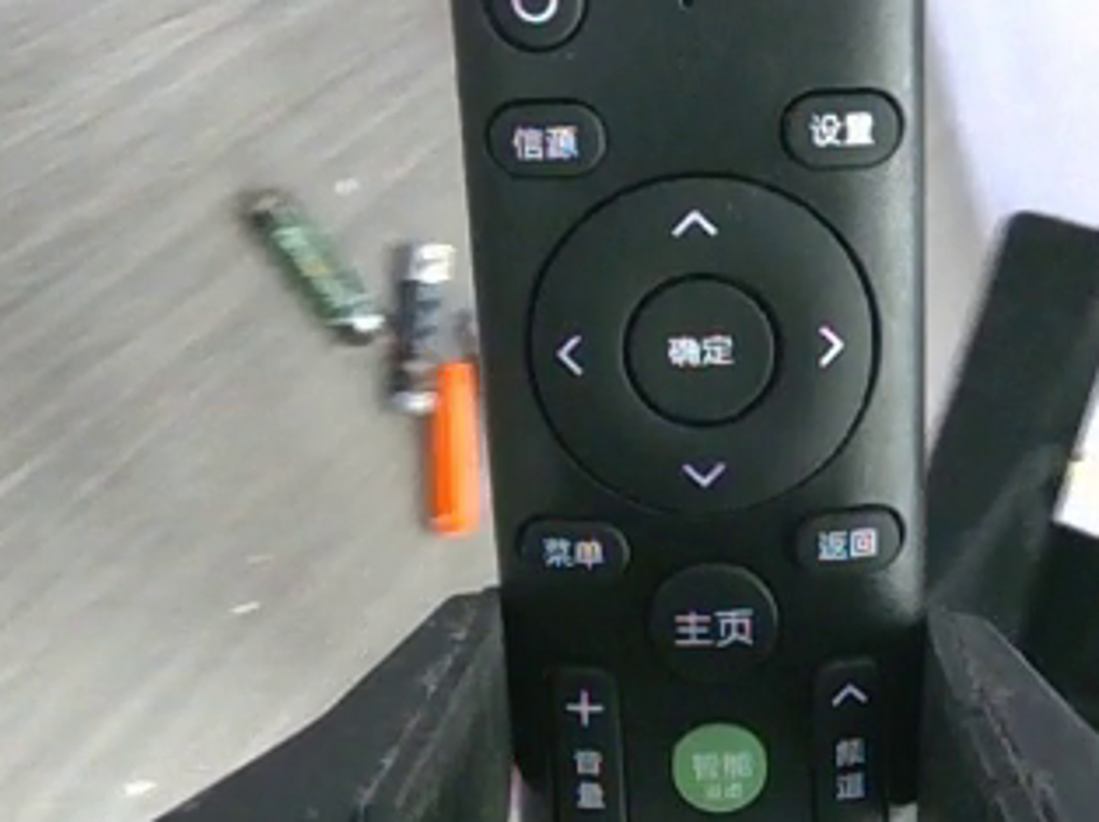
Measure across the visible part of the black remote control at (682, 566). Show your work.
Actual size ≈ 3.7 cm
Endpoints: (502, 566), (922, 566)
Apparent size = 922 - 502 = 420 px
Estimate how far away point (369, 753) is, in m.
0.10
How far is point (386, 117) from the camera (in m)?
0.37
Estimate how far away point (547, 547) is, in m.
0.13
